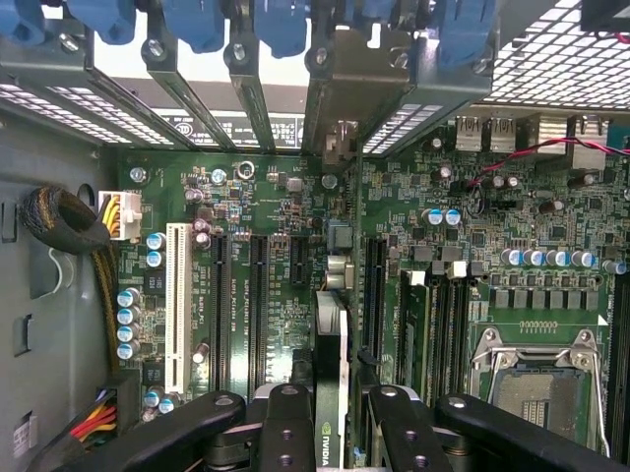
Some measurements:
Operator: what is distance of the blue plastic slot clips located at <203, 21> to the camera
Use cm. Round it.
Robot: 8 cm
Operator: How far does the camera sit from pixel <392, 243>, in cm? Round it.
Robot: 21 cm
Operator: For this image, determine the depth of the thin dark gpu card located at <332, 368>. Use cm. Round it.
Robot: 14 cm
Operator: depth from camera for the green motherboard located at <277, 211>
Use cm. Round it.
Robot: 21 cm
